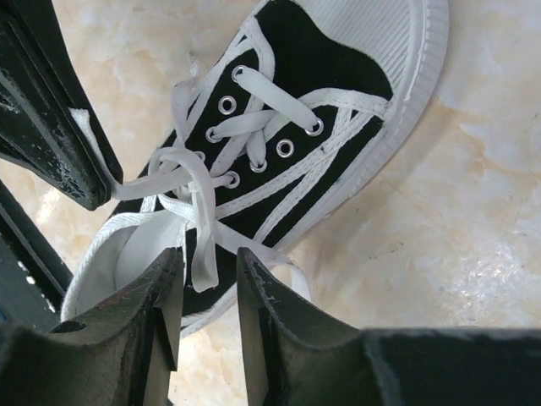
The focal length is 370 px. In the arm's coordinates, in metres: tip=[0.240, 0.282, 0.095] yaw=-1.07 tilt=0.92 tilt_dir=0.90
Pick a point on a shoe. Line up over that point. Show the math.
Shoe: pixel (297, 116)
Going straight down, the gripper lands at: (221, 250)
Gap right in the picture ≈ 0.029 m
Gap up in the picture ≈ 0.058 m
Picture right, in the arm's axes = (cos(yaw), sin(yaw)) = (cos(-1.07), sin(-1.07)) = (0.480, -0.877)
Picture up, in the arm's axes = (-sin(yaw), cos(yaw)) = (0.877, 0.480)
Move = gap right · picture right + gap up · picture up = 0.029 · (0.480, -0.877) + 0.058 · (0.877, 0.480) = (0.065, 0.002) m
Target = tip + move = (0.240, 0.282) + (0.065, 0.002) = (0.305, 0.284) m
Distance to move = √(0.065² + 0.002²) = 0.065 m
Lined up already (within 0.02 m)? 0.065 ≥ 0.02, so no
